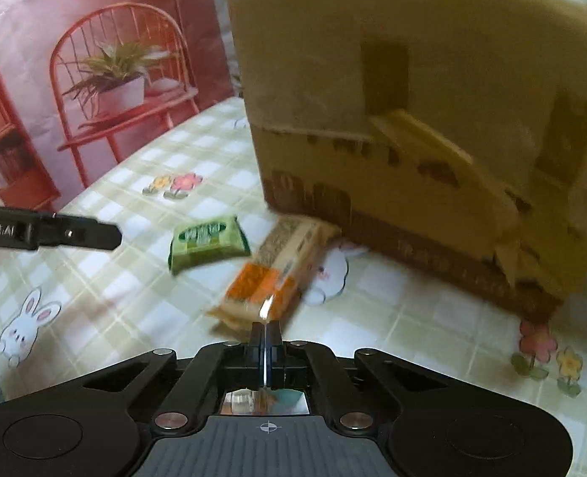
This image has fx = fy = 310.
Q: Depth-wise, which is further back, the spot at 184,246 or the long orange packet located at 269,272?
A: spot at 184,246
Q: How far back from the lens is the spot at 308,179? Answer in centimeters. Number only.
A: 26.4
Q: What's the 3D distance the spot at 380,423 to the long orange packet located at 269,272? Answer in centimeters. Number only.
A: 17.8
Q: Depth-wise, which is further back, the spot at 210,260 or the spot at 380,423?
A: spot at 210,260
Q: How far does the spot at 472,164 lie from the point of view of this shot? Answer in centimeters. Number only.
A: 16.6
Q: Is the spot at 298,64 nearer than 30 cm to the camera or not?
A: Yes.
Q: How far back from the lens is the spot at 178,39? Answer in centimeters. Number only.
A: 75.1
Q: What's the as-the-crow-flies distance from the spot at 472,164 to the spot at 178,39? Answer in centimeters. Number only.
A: 90.9
